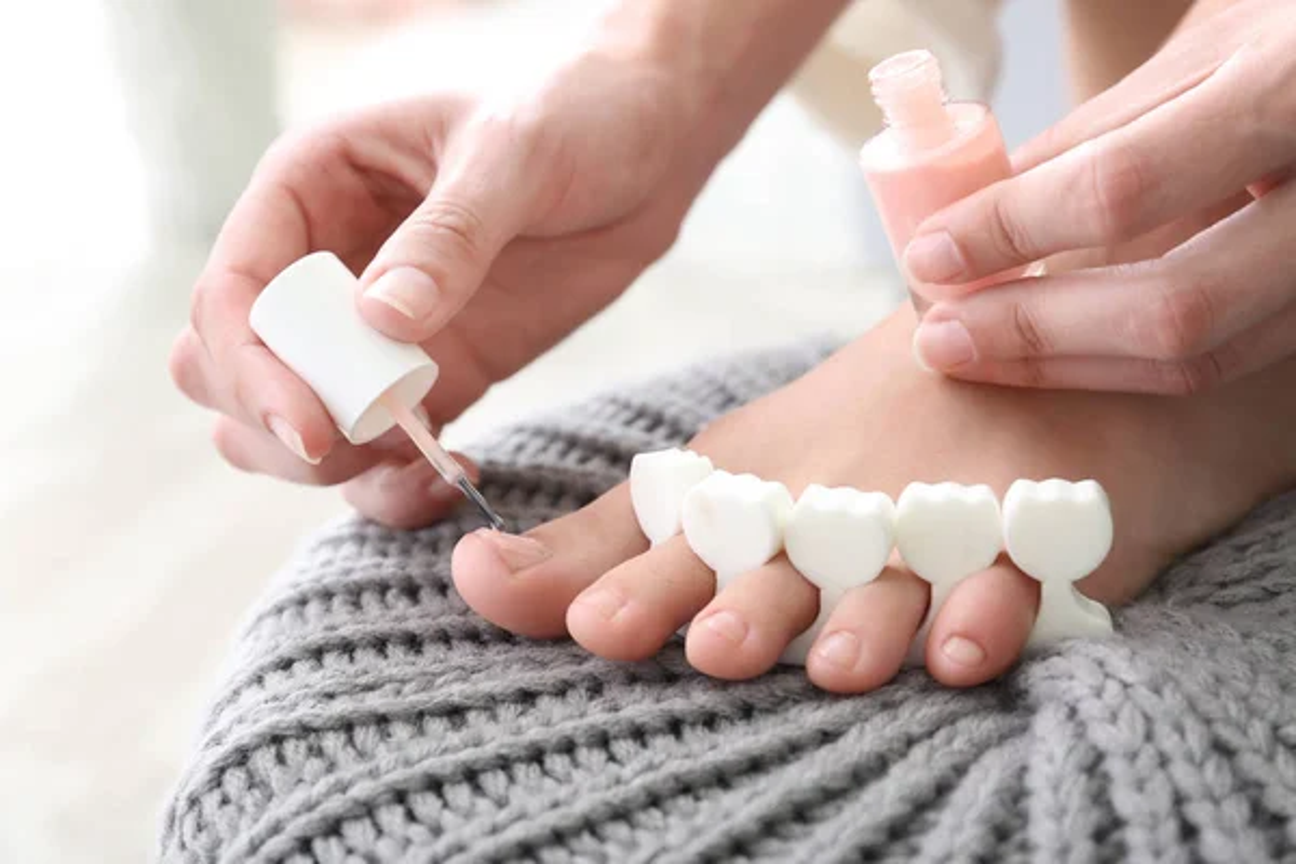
width of the nail polish brush @ x=353, y=361 (centimeters) = 1.6
breadth of the pink nail polish @ x=927, y=163 (centimeters) = 2.6
physical length of the nail polish brush @ x=353, y=361 (centimeters) = 6.1
depth to the pink nail polish @ x=927, y=163 (centimeters) = 41.2
